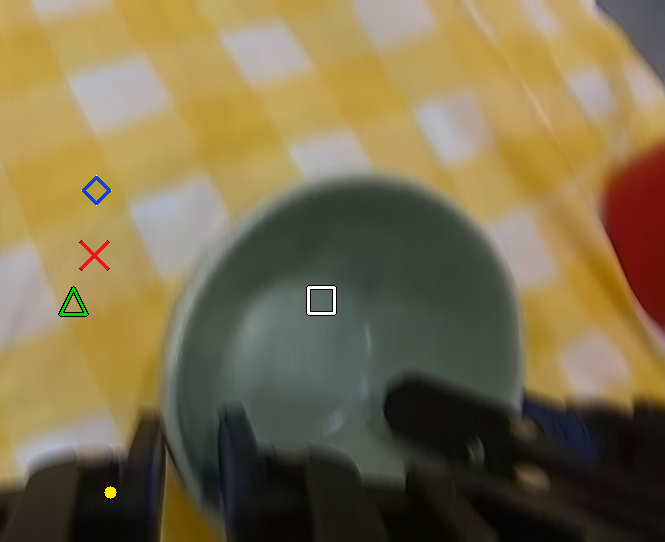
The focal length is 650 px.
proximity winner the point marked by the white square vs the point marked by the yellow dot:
point marked by the yellow dot
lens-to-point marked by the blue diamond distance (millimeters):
200
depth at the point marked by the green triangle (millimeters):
185
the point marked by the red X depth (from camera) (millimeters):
193
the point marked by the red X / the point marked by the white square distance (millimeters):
74
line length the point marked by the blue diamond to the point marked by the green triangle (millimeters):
39
